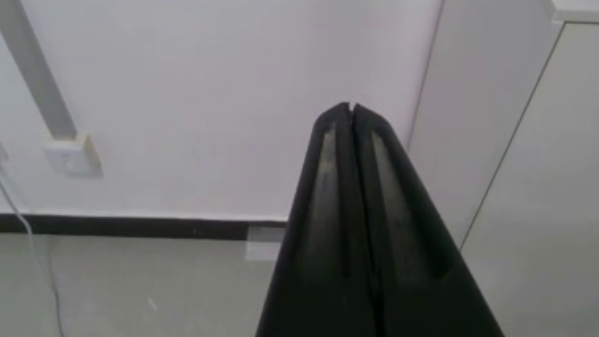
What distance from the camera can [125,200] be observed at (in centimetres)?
83.8

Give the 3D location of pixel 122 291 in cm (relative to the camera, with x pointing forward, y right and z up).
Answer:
(85.4, -28.8, -20.1)

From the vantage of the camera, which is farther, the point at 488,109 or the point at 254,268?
the point at 254,268

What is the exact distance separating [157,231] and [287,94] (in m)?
0.385

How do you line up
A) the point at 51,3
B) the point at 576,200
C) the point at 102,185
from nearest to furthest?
1. the point at 576,200
2. the point at 51,3
3. the point at 102,185

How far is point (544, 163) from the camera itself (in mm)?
397

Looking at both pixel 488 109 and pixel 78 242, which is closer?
pixel 488 109

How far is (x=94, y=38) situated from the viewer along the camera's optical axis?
598 millimetres

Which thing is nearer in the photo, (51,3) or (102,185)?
(51,3)

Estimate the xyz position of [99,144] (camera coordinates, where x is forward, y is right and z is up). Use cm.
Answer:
(73.7, -28.5, 3.4)

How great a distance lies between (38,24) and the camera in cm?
58.4

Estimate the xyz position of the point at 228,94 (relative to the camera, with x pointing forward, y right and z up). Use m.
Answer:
(0.661, -0.091, 0.095)

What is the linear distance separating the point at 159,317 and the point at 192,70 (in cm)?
42.0

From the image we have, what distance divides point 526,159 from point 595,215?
0.119 m

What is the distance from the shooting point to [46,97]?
654 millimetres

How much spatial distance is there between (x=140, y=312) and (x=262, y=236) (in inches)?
9.05

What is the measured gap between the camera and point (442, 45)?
54.8 cm

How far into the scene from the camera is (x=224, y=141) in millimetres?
729

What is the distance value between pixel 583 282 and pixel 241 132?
45.3cm

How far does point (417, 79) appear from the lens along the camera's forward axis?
0.636 meters

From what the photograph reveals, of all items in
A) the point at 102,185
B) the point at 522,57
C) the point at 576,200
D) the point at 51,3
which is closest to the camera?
the point at 522,57

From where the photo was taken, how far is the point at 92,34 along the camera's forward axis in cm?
59.2

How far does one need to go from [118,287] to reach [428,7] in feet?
2.128
